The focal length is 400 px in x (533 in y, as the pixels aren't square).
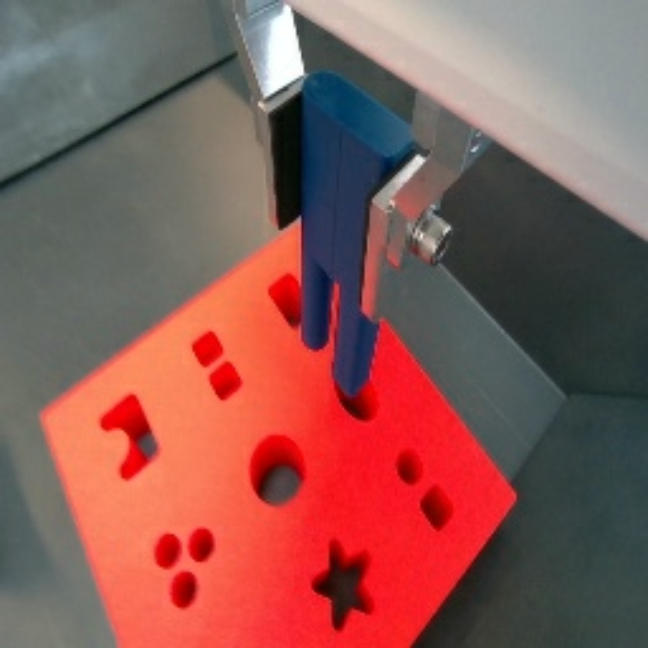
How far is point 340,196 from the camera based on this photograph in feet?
0.447

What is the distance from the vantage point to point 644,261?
0.270 metres

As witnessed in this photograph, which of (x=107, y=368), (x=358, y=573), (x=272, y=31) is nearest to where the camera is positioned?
(x=272, y=31)

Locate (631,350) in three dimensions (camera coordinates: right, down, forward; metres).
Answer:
(0.236, 0.015, 0.293)

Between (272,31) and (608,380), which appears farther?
(608,380)

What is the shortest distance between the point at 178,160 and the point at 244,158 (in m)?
0.073

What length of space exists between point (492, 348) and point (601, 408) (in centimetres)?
8.8

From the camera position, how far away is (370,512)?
250 mm

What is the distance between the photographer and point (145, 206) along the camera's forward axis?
1.352ft

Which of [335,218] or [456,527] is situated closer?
[335,218]

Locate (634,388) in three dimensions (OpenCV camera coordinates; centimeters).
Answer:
(24.4, 3.7, 30.1)

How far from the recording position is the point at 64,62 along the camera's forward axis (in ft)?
1.412

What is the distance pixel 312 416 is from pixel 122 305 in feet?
0.676

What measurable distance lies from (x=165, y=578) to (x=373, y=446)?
0.142 meters

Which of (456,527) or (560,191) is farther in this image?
(560,191)

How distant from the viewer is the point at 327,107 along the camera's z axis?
0.126 meters

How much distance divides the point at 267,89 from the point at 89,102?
1.368ft

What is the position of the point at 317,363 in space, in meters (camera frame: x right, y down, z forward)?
(0.001, 0.022, 0.291)

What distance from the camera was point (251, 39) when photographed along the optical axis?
0.122 metres

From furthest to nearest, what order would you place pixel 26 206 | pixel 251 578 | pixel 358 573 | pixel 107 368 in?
pixel 26 206
pixel 107 368
pixel 358 573
pixel 251 578

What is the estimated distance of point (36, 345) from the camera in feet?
1.126

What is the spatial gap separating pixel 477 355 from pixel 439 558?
15.9 cm

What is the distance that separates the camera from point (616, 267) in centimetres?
28.4
